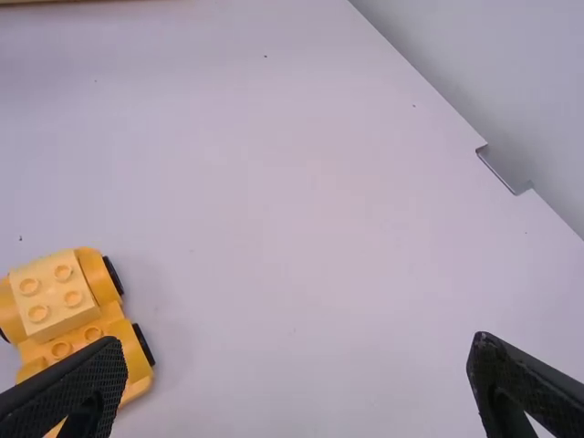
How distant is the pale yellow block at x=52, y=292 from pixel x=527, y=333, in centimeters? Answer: 32.9 centimeters.
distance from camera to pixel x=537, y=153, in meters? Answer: 0.381 meters.
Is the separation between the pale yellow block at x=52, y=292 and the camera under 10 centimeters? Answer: No.
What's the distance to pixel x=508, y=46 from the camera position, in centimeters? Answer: 36.9 centimeters.
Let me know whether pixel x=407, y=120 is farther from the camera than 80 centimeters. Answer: No.
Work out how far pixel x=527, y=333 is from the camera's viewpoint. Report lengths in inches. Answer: 11.0 inches.
